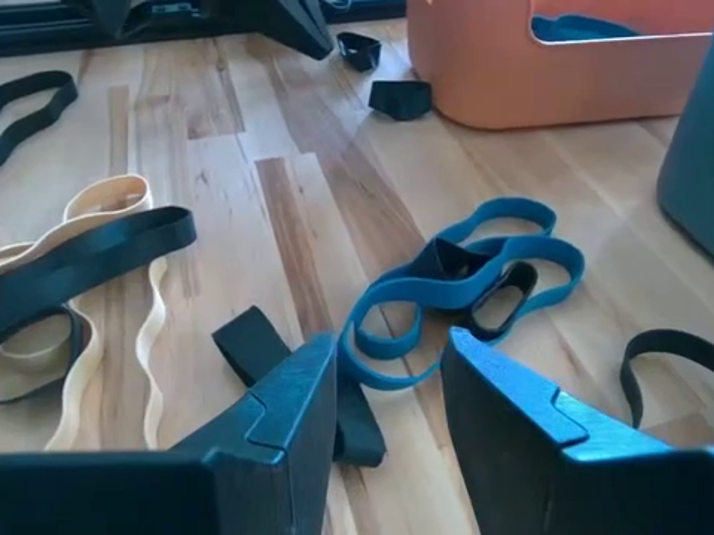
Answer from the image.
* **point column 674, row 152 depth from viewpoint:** 0.303 meters
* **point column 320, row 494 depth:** 0.082 meters
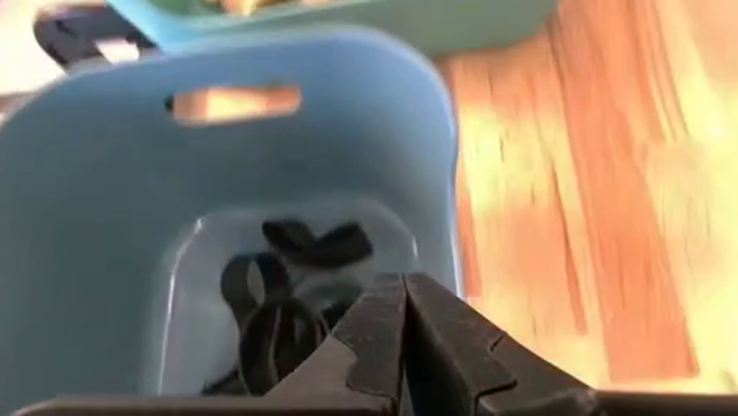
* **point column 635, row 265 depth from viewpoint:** 0.249 meters
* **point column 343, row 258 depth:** 0.264 meters
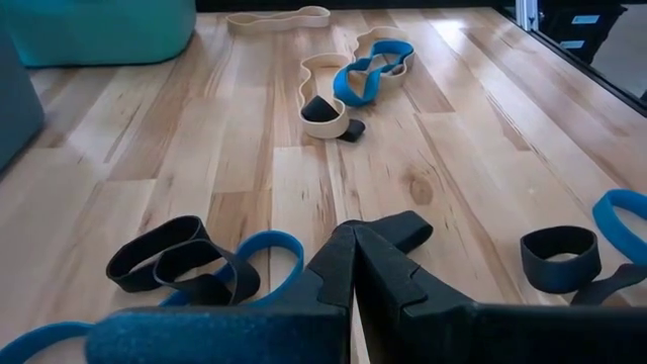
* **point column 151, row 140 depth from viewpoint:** 0.281 meters
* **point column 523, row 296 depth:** 0.185 meters
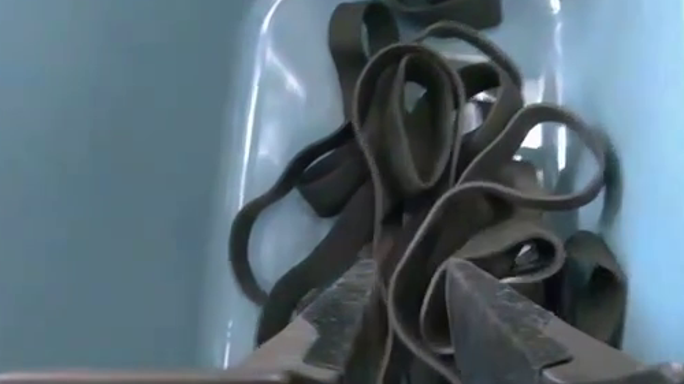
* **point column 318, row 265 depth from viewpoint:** 0.169 meters
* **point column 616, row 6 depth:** 0.151 meters
